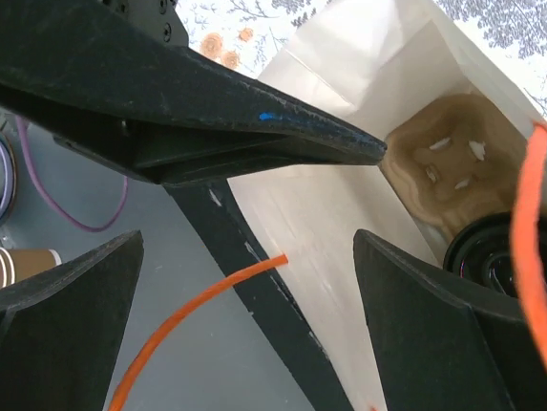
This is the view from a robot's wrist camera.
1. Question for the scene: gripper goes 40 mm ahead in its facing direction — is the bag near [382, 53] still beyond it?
Yes
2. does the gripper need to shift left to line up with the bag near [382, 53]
No
